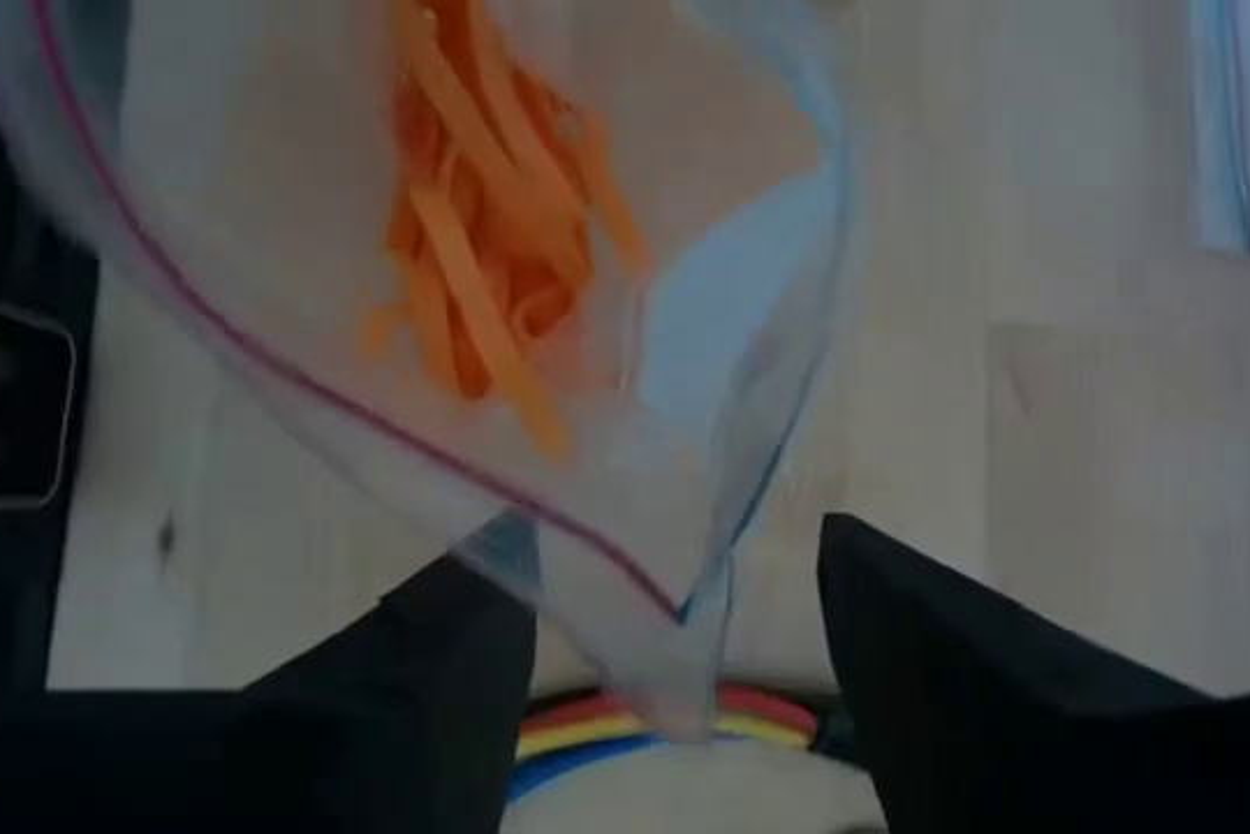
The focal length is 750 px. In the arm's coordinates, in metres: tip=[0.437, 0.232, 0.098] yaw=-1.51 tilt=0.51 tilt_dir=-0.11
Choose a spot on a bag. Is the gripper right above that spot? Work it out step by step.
Bag: pixel (211, 170)
Where the gripper would land: (604, 536)
Error right in the picture ~ -0.106 m
Error up in the picture ~ 0.097 m
Picture right, in the arm's axes = (cos(yaw), sin(yaw)) = (cos(-1.51), sin(-1.51)) = (0.061, -0.998)
Picture up, in the arm's axes = (-sin(yaw), cos(yaw)) = (0.998, 0.061)
Move = error right * picture right + error up * picture up = -0.106 * (0.061, -0.998) + 0.097 * (0.998, 0.061) = (0.090, 0.112) m
Target = tip + move = (0.437, 0.232) + (0.090, 0.112) = (0.527, 0.344) m
Distance to move = sqrt(0.090**2 + 0.112**2) = 0.144 m
Lined up (within 0.02 m)? 0.144 >= 0.02, so no
